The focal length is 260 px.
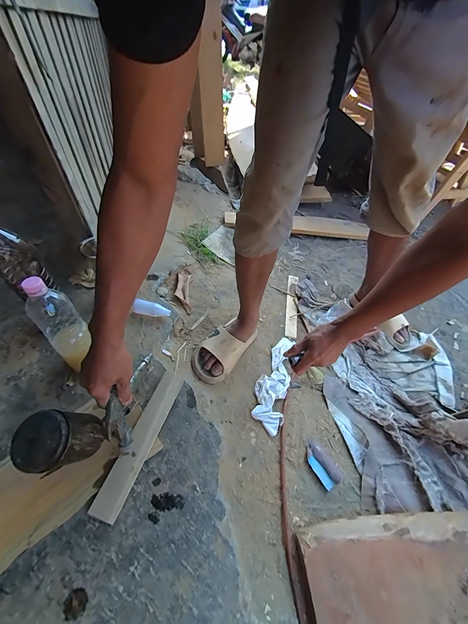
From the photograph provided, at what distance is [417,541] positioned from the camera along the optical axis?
0.507 m

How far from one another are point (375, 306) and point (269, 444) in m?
0.409

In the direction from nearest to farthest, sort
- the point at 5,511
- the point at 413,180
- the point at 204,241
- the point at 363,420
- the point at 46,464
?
the point at 46,464
the point at 5,511
the point at 413,180
the point at 363,420
the point at 204,241

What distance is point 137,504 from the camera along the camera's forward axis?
473 mm

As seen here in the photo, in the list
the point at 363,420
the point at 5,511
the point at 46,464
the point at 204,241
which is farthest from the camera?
the point at 204,241

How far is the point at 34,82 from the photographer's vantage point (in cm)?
48.4

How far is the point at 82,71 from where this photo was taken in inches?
28.85

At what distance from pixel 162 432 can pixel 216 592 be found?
10.54 inches

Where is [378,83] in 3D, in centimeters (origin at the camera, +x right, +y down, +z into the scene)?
(23.9, -37.8, 42.8)

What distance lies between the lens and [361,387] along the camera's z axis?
0.772 metres

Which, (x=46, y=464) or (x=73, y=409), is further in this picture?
(x=73, y=409)

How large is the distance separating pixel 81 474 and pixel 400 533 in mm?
640

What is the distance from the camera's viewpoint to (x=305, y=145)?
0.426 metres

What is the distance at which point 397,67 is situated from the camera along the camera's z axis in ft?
1.323

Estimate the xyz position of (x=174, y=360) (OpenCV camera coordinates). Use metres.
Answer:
(-0.160, 0.129, 0.693)

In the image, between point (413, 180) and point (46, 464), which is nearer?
point (46, 464)

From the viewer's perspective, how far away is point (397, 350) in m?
0.864

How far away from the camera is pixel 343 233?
1.278 m

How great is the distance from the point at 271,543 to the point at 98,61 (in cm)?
142.2

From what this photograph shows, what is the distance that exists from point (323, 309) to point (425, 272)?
1.880 feet

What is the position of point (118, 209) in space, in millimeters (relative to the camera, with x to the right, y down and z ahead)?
(-151, -134, 339)

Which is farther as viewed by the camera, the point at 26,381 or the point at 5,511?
the point at 26,381

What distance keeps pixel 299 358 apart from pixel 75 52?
0.989 m
